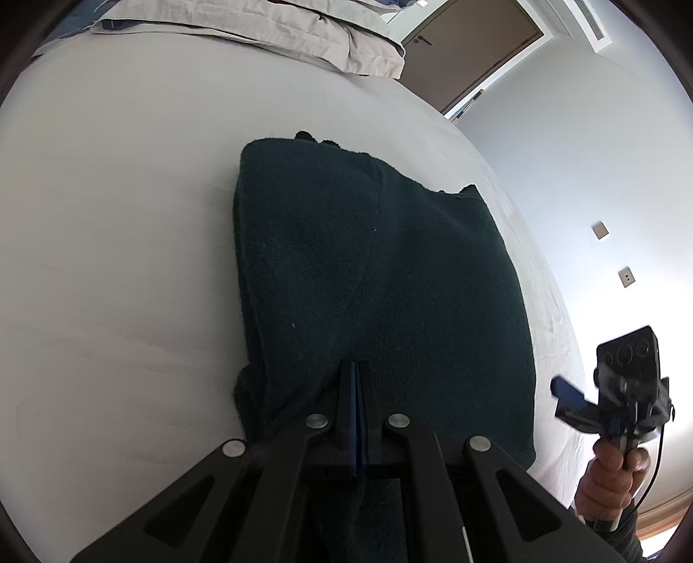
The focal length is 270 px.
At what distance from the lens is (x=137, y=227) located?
93 millimetres

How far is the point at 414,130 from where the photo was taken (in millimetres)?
466

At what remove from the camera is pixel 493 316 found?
17.2cm

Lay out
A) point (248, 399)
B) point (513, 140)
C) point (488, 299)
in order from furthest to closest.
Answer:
point (513, 140) → point (488, 299) → point (248, 399)

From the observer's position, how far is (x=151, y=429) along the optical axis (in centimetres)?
6.6

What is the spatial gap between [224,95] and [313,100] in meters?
0.133

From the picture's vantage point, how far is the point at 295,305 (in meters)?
0.102

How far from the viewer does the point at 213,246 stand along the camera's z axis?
0.378 ft

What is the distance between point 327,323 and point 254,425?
0.052 meters

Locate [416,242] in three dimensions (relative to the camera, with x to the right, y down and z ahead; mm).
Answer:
(43, -34, 161)

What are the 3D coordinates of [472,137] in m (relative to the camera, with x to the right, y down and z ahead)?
(1.096, -1.408, 1.825)

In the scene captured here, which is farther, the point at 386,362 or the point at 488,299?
the point at 488,299

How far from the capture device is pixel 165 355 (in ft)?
0.270

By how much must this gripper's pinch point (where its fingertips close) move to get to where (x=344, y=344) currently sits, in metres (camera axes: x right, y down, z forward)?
(-0.002, -0.014, -0.018)

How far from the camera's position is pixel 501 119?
5.122 ft

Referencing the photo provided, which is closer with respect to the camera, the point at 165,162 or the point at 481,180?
the point at 165,162

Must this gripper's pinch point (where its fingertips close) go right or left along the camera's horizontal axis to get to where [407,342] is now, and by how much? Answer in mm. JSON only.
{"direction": "right", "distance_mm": 31}

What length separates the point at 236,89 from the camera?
0.632 feet

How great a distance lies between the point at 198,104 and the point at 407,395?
10.62 inches

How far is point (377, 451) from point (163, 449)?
0.250 ft

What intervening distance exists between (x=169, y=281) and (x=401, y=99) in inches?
31.89

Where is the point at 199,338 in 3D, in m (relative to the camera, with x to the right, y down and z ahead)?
(-0.061, 0.017, 0.094)

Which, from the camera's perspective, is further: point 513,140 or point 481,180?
point 513,140

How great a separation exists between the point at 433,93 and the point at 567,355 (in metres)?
2.491

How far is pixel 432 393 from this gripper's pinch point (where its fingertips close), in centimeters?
4.9

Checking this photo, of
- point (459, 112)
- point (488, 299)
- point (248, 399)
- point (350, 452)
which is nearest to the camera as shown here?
point (350, 452)

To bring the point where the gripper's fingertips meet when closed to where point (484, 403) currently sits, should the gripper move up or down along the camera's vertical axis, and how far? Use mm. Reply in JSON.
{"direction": "down", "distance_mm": 36}
